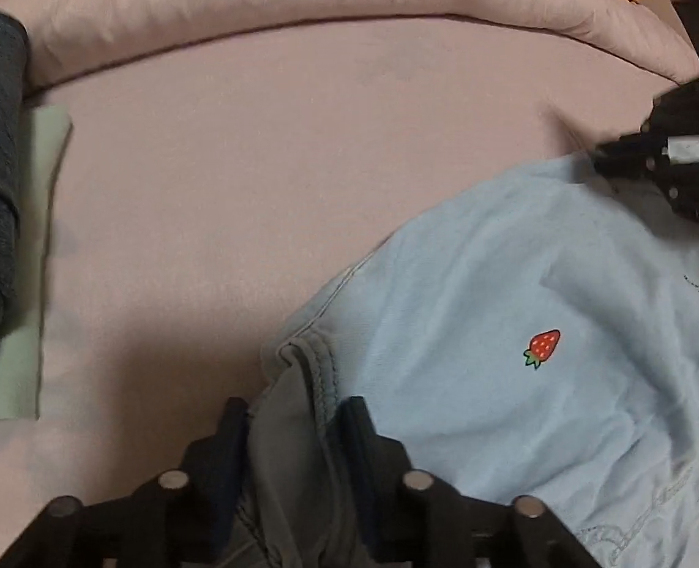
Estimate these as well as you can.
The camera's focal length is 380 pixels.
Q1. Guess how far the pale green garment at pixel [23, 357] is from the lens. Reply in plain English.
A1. Relative to the camera, the pale green garment at pixel [23, 357] sits at a depth of 10.5 cm.

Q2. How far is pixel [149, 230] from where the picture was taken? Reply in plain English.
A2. From where the picture was taken, pixel [149, 230] is about 14.2 cm away.

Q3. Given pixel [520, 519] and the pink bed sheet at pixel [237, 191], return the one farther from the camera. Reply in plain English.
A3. From the camera's viewpoint, the farther of pixel [520, 519] and the pink bed sheet at pixel [237, 191] is the pink bed sheet at pixel [237, 191].

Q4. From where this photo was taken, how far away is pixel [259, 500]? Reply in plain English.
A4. The distance between the lens and pixel [259, 500] is 9.4 cm.

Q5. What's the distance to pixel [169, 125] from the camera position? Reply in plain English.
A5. From the lens, pixel [169, 125] is about 16.9 cm away.

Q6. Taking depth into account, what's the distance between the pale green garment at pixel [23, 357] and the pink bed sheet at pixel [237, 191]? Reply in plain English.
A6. The straight-line distance between the pale green garment at pixel [23, 357] and the pink bed sheet at pixel [237, 191] is 11.6 cm.

